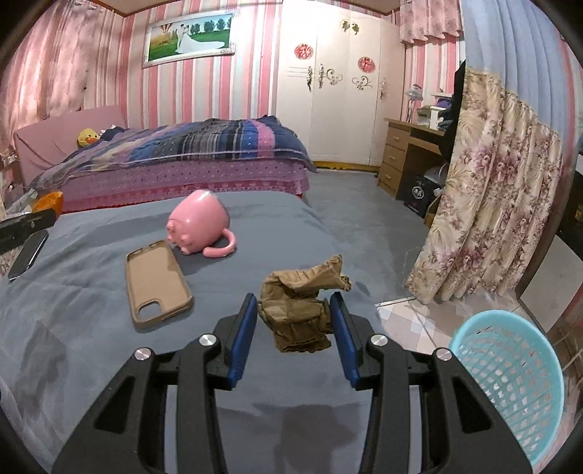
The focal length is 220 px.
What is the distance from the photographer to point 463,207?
57.8 cm

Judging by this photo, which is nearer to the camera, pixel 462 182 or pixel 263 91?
pixel 462 182

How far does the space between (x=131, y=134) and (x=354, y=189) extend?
270.0cm

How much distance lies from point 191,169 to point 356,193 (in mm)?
1459

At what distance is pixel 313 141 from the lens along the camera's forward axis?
241.9cm

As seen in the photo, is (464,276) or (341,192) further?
(341,192)

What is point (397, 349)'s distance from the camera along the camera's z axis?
6.7 centimetres

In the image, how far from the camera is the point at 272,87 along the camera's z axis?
249.8 centimetres

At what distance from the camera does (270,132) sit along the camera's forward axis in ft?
3.85

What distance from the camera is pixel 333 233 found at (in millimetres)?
1359

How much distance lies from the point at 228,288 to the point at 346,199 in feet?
5.67

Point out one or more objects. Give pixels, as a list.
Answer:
- basket (510, 386)

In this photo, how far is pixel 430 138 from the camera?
1.43 m

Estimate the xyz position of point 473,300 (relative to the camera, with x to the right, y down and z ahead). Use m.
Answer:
(0.960, 0.326, 0.870)

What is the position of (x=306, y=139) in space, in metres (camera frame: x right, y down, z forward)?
(0.170, -1.143, 2.393)

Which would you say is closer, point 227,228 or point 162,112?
point 227,228

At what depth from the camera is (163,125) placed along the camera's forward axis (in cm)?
247.1

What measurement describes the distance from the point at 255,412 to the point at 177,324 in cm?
12.0
